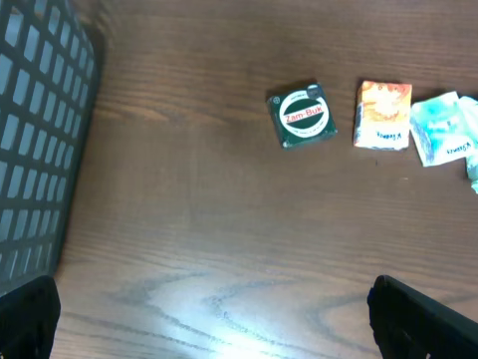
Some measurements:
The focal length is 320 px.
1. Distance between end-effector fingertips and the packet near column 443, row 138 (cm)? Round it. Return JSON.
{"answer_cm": 37}
